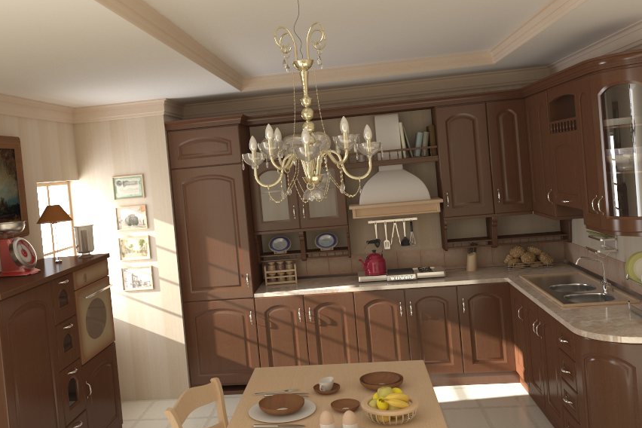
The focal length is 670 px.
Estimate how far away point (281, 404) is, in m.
2.93
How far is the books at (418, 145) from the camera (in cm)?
572.7
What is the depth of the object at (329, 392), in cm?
315.1
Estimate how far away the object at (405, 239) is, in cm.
587.3
